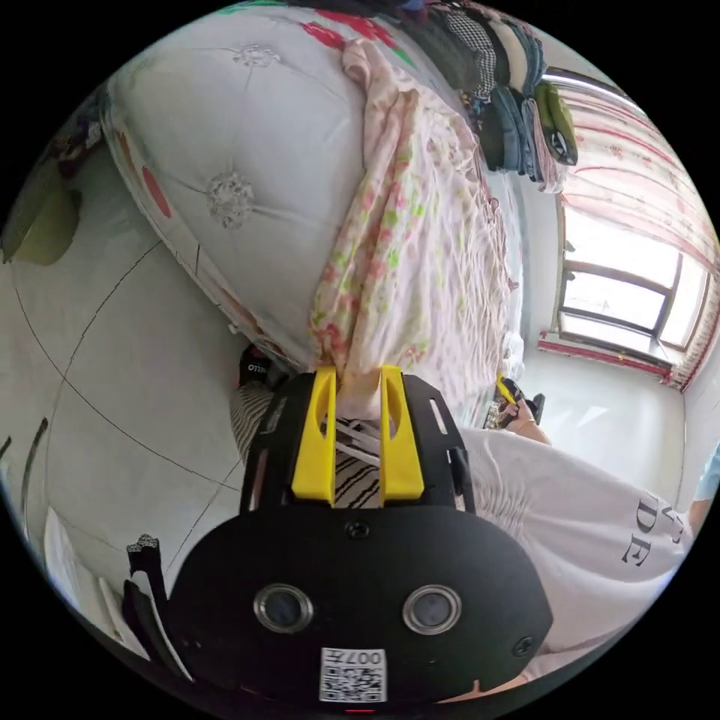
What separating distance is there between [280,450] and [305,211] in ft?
0.391

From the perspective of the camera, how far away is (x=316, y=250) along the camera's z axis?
11.0 centimetres

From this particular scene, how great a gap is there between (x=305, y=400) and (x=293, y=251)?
0.274ft

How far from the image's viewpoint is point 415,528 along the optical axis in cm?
4.5

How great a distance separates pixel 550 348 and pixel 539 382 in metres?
0.390

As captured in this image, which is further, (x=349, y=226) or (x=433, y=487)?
(x=349, y=226)

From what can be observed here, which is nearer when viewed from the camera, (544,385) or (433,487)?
(433,487)

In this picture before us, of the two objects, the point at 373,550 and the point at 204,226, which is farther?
the point at 204,226

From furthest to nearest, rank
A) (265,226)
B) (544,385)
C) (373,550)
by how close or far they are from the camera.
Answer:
(544,385) → (265,226) → (373,550)

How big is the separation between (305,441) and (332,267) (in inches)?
3.67

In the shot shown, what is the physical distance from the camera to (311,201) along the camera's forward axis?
95 mm

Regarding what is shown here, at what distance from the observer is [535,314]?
1.738m

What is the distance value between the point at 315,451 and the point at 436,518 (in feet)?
0.152

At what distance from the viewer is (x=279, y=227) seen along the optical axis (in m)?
0.097

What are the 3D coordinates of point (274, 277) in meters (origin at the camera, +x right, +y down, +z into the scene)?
(-0.055, -0.055, 0.119)

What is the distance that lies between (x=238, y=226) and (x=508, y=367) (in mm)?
1024

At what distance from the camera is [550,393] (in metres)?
1.653

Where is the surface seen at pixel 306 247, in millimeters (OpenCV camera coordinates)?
(-32, -67, 108)

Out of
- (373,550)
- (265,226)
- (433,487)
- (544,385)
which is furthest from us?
(544,385)

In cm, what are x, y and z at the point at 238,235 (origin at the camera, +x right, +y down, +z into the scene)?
(-7.2, -7.6, 9.8)

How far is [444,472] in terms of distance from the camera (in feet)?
0.214

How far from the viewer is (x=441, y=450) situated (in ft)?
0.239

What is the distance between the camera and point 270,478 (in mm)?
62
